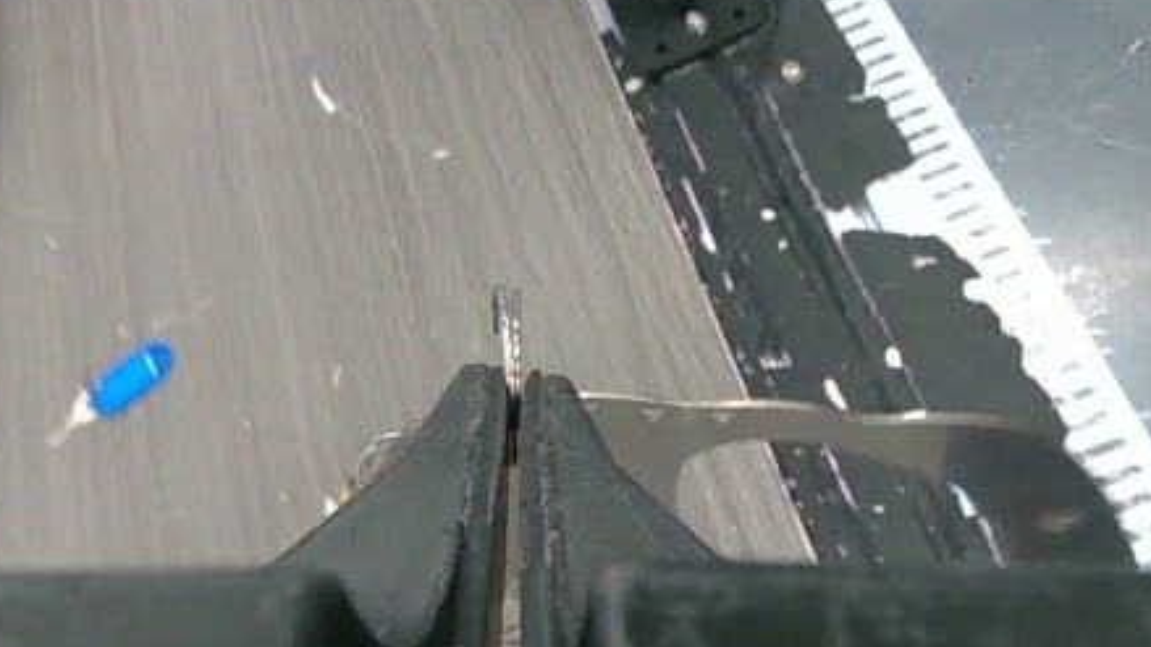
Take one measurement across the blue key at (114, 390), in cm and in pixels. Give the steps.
Real size ≈ 7.2 cm
Opposite edges: (55, 430), (168, 355)
Size in the image = √((168 - 55)² + (430 - 355)²) = 136 px
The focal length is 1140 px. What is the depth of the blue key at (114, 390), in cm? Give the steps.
Distance = focal length · real size / size in the image = 1140 · 7.2 / 136 = 60.4 cm
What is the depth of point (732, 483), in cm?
45.6
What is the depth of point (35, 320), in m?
0.625
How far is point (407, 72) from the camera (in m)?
0.614
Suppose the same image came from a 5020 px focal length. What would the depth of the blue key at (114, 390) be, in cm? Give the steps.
Distance = focal length · real size / size in the image = 5020 · 7.2 / 136 = 265.8 cm
